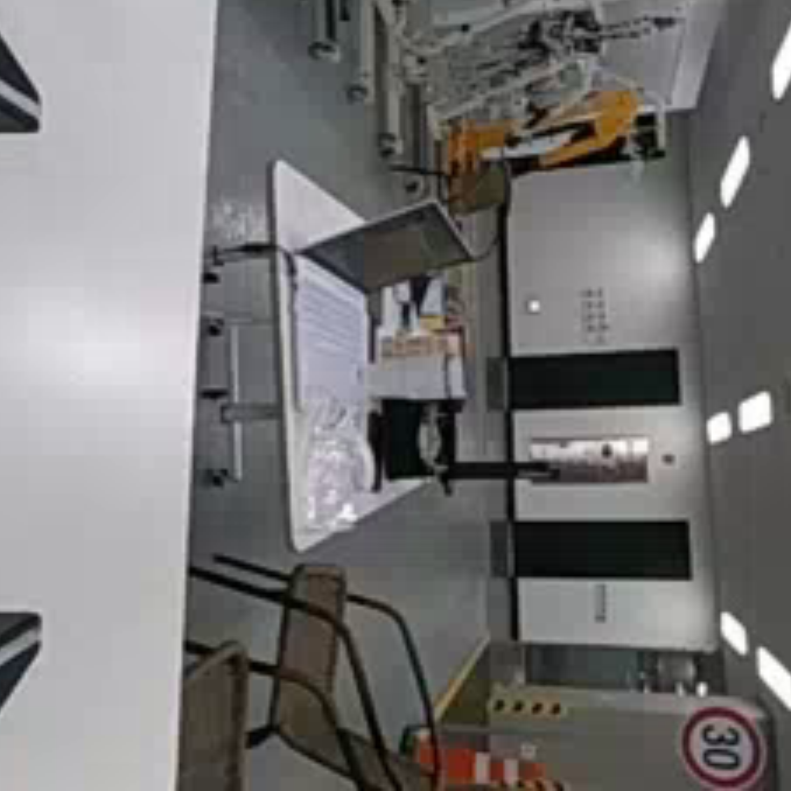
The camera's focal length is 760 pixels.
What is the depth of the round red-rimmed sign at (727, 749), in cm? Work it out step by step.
Real span ≈ 44.0 cm
Edge pixels: (680, 749), (764, 749)
Span in the image = 764 - 680 = 84 px
Depth = focal length × real span / span in the image = 760 × 44.0 / 84 = 398.1 cm
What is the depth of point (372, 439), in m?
1.521
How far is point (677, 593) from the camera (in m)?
9.271
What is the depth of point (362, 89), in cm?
395.2
